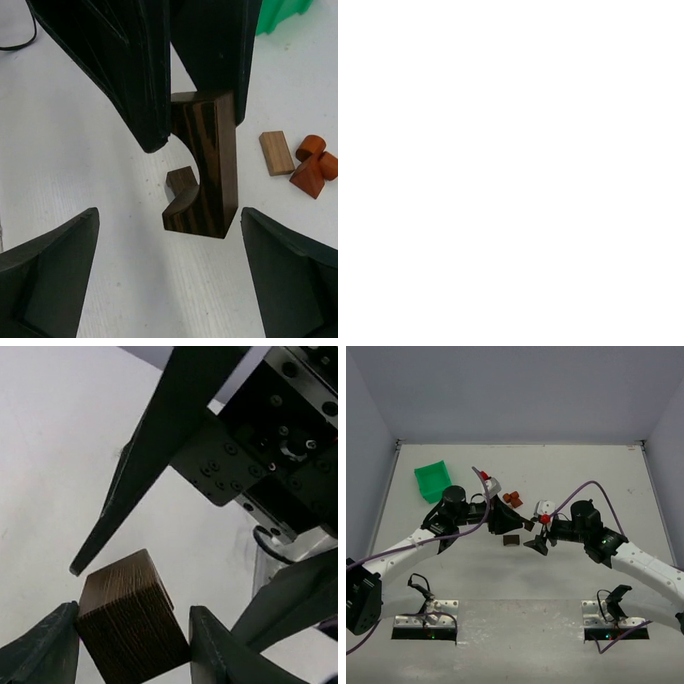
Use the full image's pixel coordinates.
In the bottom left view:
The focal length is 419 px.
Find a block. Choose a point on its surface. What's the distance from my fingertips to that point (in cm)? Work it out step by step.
Where the fingertips would meet: at (130, 636), depth ≈ 14.8 cm
Block: at (130, 621), depth ≈ 14.7 cm
Forward = object depth - fingertip depth = 14.7 - 14.8 = -0.1 cm
Right of the fingertips ≈ 0.0 cm
Down from the fingertips ≈ -0.6 cm
Distance = √(forward² + right² + down²) = √((-0.1)² + 0.0² + (-0.6)²) = 0.6 cm
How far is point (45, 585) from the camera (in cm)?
40.4
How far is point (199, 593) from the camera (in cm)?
47.1
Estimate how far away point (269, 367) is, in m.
0.15
